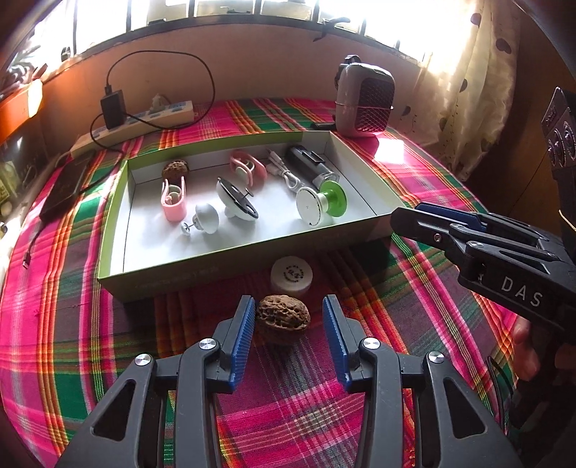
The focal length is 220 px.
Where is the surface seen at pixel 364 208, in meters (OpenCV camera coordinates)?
(0.077, -0.036, 0.214)

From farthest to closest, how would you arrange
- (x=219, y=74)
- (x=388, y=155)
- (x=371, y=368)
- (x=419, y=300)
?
1. (x=219, y=74)
2. (x=388, y=155)
3. (x=419, y=300)
4. (x=371, y=368)

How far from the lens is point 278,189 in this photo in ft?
0.704

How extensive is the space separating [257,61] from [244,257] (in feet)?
1.548

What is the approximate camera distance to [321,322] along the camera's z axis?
0.458ft

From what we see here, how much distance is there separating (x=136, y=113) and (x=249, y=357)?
1.697 feet

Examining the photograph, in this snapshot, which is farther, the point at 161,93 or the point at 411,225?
the point at 161,93

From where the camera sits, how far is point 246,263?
13.9 centimetres

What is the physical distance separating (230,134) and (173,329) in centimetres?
27.2

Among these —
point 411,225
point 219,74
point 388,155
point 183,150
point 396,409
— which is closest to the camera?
point 396,409

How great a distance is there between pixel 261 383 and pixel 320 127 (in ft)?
1.192

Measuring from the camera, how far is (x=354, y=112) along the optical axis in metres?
0.284

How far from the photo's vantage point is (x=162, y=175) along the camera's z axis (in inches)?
7.39

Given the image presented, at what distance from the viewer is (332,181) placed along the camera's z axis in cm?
18.1

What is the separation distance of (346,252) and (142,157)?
22.0 cm

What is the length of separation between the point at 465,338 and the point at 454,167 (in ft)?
2.454

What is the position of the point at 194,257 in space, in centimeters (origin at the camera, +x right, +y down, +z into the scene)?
(-5.2, 0.7, 11.6)

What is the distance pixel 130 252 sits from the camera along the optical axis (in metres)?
0.149

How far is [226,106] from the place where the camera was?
0.387m

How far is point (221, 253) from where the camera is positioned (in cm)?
12.2

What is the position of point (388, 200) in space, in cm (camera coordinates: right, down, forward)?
(9.5, -4.1, 19.1)

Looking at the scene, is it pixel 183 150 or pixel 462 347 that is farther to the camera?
pixel 183 150

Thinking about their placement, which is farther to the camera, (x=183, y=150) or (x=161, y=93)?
(x=161, y=93)
